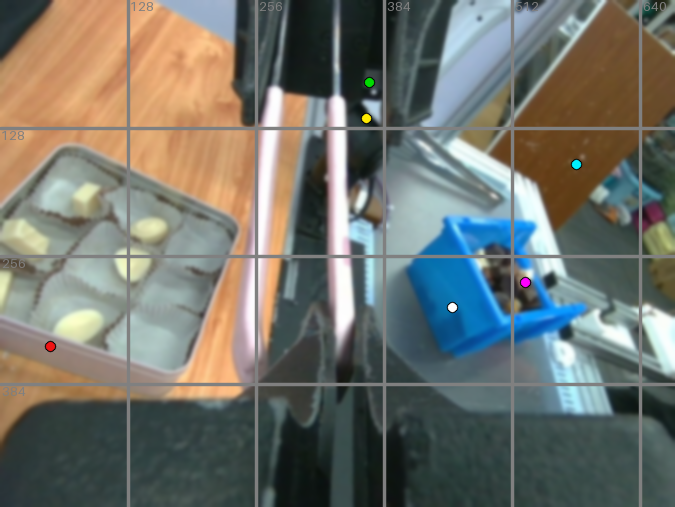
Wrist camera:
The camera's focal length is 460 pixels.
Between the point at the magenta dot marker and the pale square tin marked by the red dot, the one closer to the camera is the pale square tin marked by the red dot.
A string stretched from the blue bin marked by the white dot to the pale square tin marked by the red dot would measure 428mm.
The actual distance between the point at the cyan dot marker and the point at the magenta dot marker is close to 2149mm.
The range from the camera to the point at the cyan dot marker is 2480mm.
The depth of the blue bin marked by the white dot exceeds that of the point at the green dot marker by 355mm.
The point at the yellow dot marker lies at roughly 544mm from the camera.
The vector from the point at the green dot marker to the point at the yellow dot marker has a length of 334mm.
